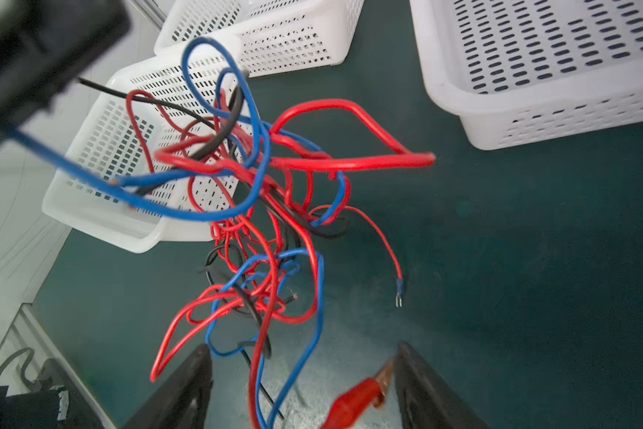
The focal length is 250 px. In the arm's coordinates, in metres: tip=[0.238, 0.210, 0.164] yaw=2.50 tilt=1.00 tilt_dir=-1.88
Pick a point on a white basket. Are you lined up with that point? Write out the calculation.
White basket: pixel (535, 68)
Going straight down, the gripper lands at: (379, 349)
Gap right in the image ~ 0.173 m
Gap up in the image ~ 0.216 m
Image right, in the arm's axes = (cos(yaw), sin(yaw)) = (cos(2.50), sin(2.50)) = (-0.801, 0.598)
Image up, in the arm's axes = (-sin(yaw), cos(yaw)) = (-0.598, -0.801)
Move = gap right * image right + gap up * image up = 0.173 * (-0.801, 0.598) + 0.216 * (-0.598, -0.801) = (-0.268, -0.070) m
Goal = tip + move = (0.238, 0.210) + (-0.268, -0.070) = (-0.030, 0.140) m
Length of the move = sqrt((-0.268)**2 + (-0.070)**2) = 0.277 m
Lined up (within 0.02 m)? 0.277 >= 0.02, so no
